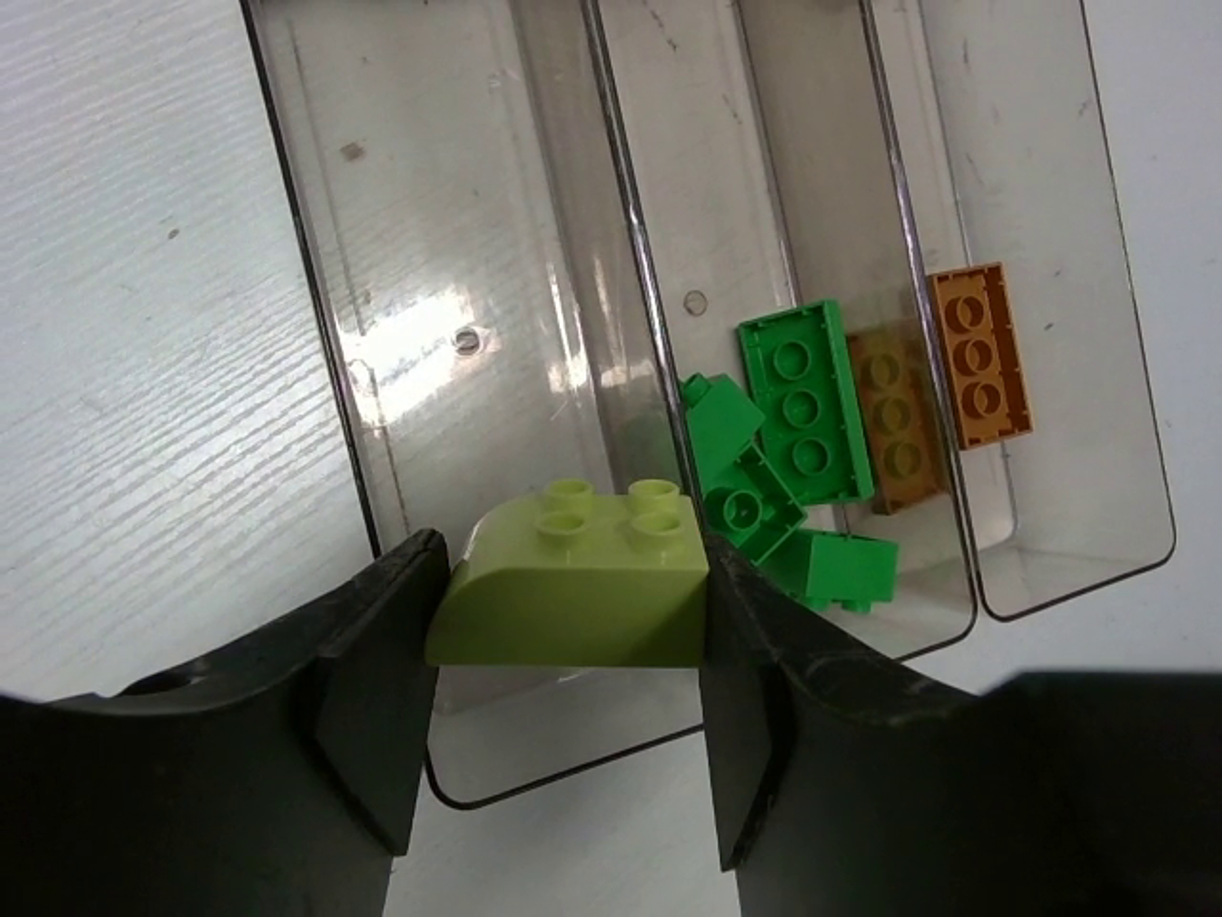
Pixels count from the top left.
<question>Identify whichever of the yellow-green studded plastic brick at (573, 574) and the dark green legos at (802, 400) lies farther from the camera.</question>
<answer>The dark green legos, by depth.</answer>
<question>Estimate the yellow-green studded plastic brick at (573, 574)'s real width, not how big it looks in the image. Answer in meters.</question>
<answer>0.044 meters or so.</answer>
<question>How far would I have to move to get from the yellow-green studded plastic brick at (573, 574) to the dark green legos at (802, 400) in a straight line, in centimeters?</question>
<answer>Just about 14.5 centimeters.</answer>
